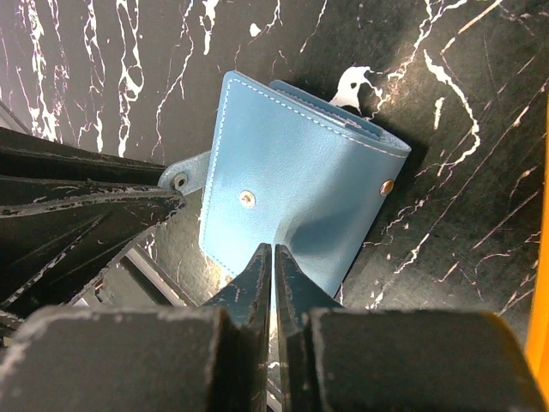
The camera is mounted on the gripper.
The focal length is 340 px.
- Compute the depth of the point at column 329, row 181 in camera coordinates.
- 128 millimetres
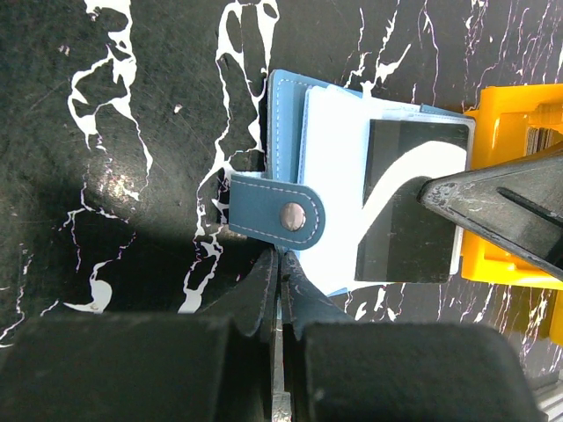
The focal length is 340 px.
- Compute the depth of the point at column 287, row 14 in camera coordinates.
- 142 millimetres
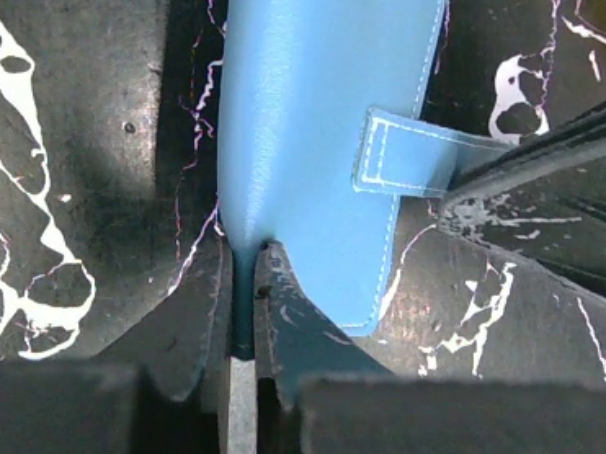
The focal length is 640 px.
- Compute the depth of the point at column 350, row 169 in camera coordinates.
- 168 millimetres
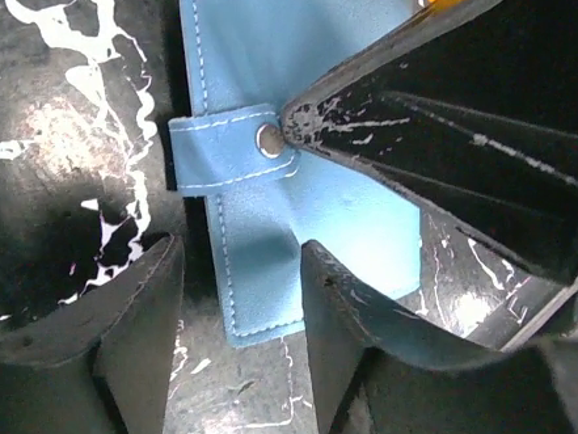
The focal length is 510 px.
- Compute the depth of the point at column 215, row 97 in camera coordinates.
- 138 millimetres
